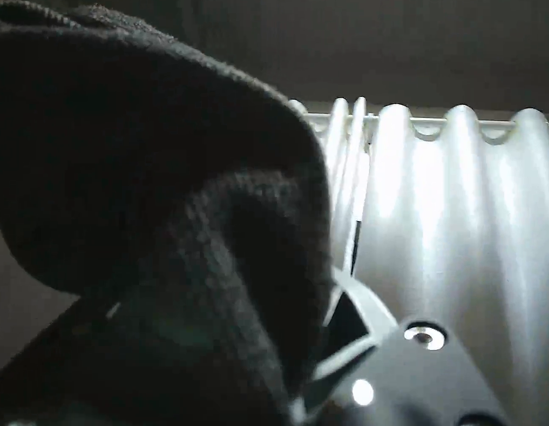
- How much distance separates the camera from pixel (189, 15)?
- Roughly 140.2 inches.
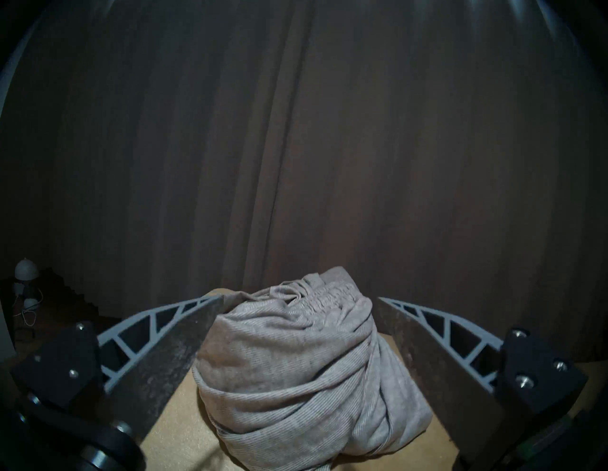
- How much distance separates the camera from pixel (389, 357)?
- Roughly 8.3 inches.
